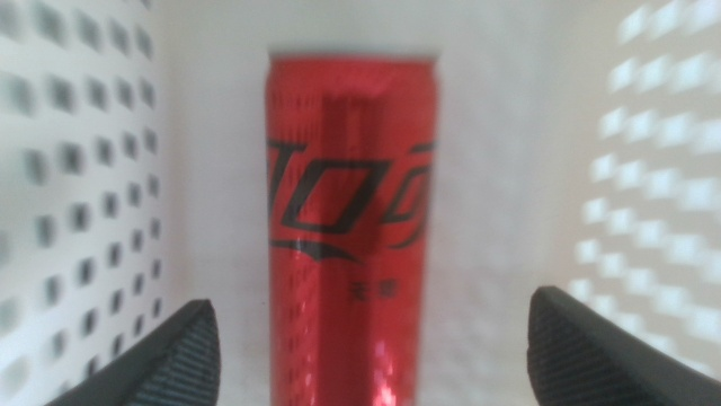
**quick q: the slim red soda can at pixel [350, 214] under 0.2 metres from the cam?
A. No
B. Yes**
B.

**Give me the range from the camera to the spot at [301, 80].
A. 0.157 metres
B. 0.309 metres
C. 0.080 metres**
A.

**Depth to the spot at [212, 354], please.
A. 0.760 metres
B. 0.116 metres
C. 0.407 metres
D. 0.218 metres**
B.

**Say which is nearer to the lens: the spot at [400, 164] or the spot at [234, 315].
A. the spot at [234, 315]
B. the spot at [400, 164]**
B.

